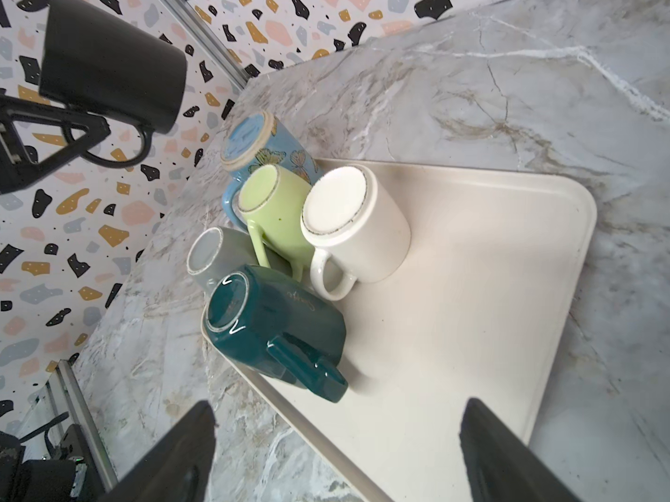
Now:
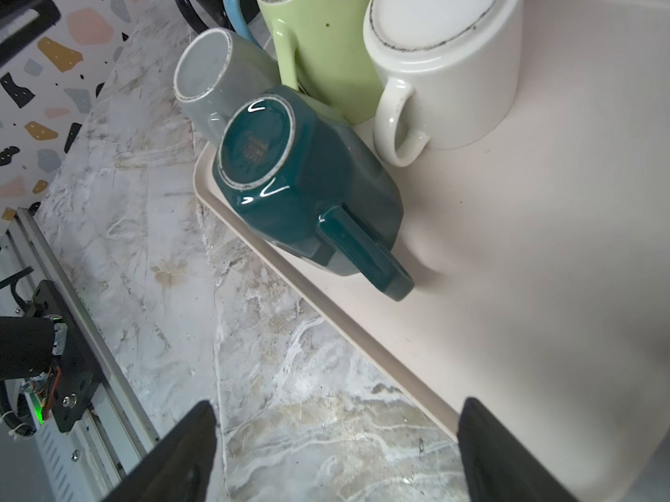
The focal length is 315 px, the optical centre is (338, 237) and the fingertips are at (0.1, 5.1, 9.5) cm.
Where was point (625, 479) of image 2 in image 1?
out of view
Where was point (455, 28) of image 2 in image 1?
[343, 221]
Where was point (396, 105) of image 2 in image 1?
[320, 265]
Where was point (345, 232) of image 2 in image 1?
[287, 354]
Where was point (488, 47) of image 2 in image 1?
[364, 228]
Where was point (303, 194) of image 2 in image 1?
[255, 330]
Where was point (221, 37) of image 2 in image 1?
[216, 232]
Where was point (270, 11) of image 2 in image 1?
[246, 216]
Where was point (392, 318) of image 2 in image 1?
[341, 420]
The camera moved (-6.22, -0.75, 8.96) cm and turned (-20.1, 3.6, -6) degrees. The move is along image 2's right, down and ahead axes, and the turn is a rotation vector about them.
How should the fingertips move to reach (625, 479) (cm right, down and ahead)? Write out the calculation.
Same point in image 1: out of view, so can't triangulate
Estimated depth: about 14.2 cm
Right of the camera: about 13.0 cm
Down from the camera: about 10.2 cm
From the fingertips = (right, down, depth) - fingertips = (13.0, 10.2, 14.2) - (0.1, 5.1, 9.5) = (12.9, 5.1, 4.7) cm
Would closing now pinch that exact spot? no
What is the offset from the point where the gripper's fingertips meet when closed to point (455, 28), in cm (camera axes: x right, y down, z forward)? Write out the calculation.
Same point in image 1: (343, 221)
Lens distortion: small
With the camera's turn undone = (343, 221) rotated by (20.1, -3.6, 6) degrees = (331, 103)
Shift in x = 331 - 455 = -124 px
Pixels from centre = 331 - 338 = -7 px
Depth = (focal length * move right - pixels from centre * move ahead) / shift = (315 * (-6.22) - (-7) * 8.96) / (-124) = (-1959.3 - (-62.72)) / (-124) = -1896.58 / (-124) = 15.3 cm
Right of the camera: about 5.7 cm
Down from the camera: about -9.5 cm
From the fingertips = (right, down, depth) - fingertips = (5.7, -9.5, 15.3) - (0.1, 5.1, 9.5) = (5.6, -14.6, 5.8) cm
Would closing now pinch that exact spot? no
